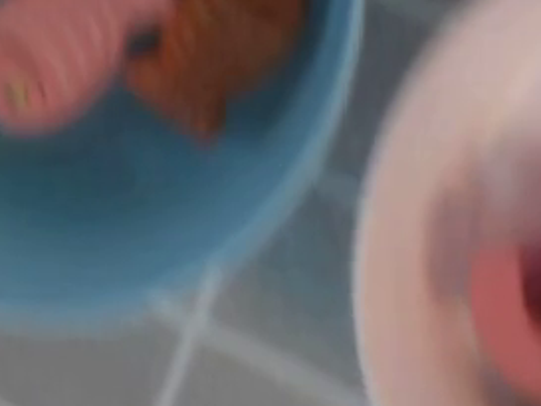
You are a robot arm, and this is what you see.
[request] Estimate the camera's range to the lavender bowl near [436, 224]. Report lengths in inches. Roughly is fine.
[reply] about 9 in
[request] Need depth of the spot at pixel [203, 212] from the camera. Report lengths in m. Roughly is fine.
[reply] about 0.23 m
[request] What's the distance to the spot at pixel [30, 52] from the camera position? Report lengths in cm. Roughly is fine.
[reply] about 21 cm
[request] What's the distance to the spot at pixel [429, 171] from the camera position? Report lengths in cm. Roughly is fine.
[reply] about 22 cm
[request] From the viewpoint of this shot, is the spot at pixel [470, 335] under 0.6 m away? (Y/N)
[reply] Y
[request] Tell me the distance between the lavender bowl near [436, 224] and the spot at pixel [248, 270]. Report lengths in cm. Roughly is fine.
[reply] about 4 cm
